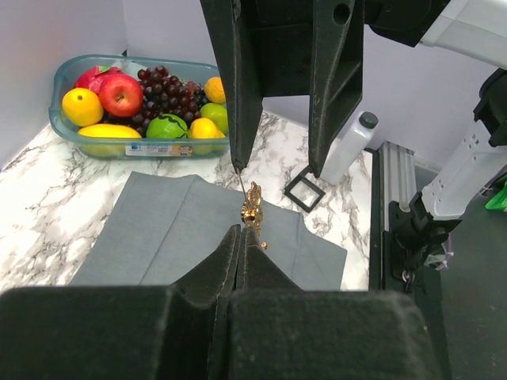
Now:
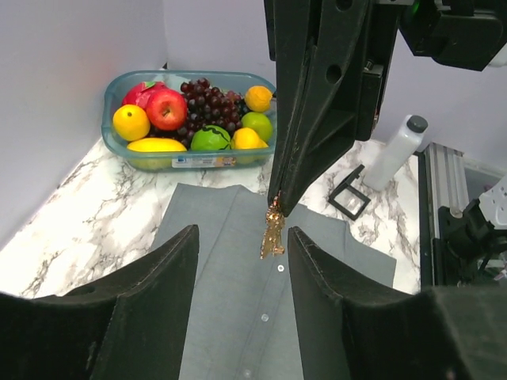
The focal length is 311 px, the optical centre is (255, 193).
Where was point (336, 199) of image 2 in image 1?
[292, 191]
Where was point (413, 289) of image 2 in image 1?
[362, 278]
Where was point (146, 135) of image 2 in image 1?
[98, 121]
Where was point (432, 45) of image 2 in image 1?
moved
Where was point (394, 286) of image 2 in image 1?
[344, 276]
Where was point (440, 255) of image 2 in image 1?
[388, 246]
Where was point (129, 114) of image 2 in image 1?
[79, 97]
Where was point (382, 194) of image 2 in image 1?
[336, 188]
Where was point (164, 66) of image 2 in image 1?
[123, 53]
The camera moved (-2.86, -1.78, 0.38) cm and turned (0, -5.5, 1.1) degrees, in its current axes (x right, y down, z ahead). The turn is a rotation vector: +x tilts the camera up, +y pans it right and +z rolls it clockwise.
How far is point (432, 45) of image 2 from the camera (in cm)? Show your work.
Match in image 1: it moved, so can't triangulate
Estimated depth: about 23.0 cm
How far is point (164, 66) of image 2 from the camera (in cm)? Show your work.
Match in image 1: (123, 53)
Lens distortion: small
With the camera's turn undone = (123, 53) rotated by (0, 5.5, -1.1) degrees = (154, 60)
Parallax in x = 154 - 164 = -10 px
Pixels from centre = 154 - 255 = -101 px
Depth = (focal length * move right - pixels from centre * move ahead) / parallax = (311 * (-2.86) - (-101) * 0.38) / (-10) = (-889.46 - (-38.38)) / (-10) = -851.08 / (-10) = 85.1 cm
